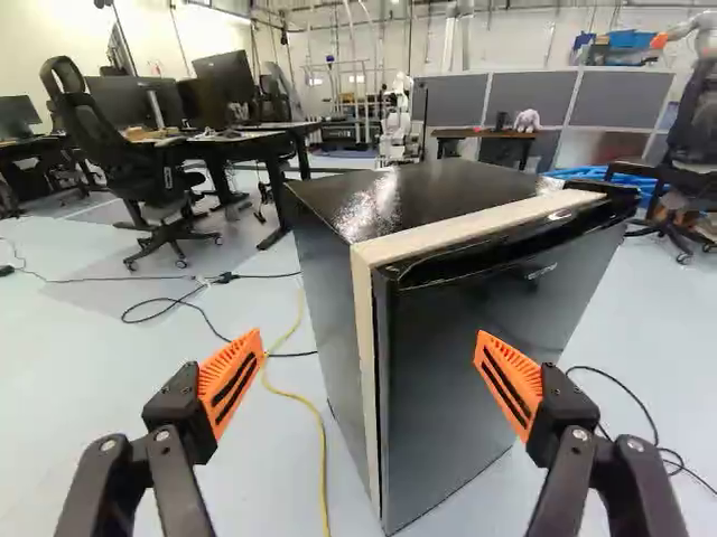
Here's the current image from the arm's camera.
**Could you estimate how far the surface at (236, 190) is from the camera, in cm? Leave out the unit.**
344.7

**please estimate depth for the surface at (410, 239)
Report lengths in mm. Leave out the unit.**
298

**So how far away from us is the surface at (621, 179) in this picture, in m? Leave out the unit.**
2.641

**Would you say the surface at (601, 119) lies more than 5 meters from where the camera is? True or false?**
false

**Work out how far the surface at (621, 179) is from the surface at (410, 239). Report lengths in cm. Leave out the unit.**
356.5

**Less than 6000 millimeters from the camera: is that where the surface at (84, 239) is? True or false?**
true

